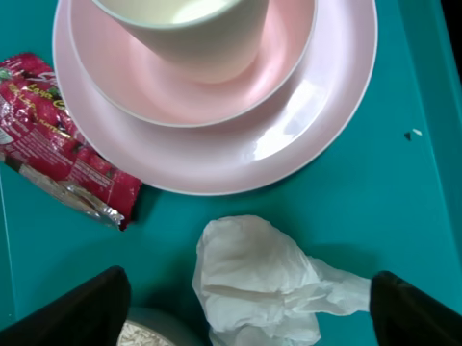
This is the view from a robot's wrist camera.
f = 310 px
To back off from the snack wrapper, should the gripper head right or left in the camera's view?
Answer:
right
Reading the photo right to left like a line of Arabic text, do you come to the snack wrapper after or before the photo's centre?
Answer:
after
